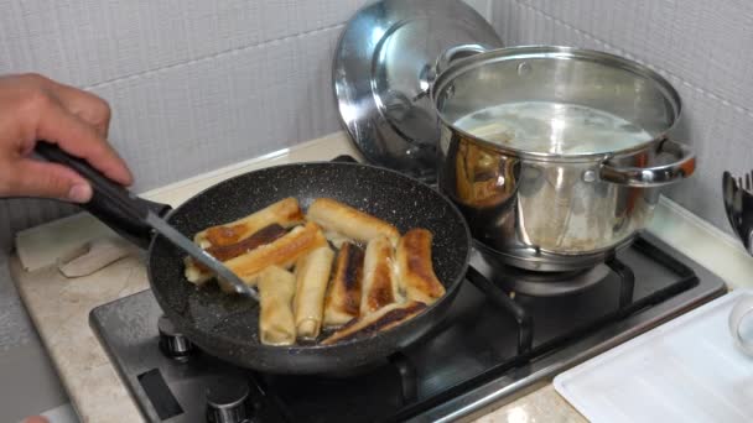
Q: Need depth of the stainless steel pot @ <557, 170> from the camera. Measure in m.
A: 1.08 m
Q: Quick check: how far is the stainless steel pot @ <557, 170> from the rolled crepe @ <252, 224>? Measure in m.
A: 0.29 m
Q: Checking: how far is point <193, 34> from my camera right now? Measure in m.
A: 1.28 m
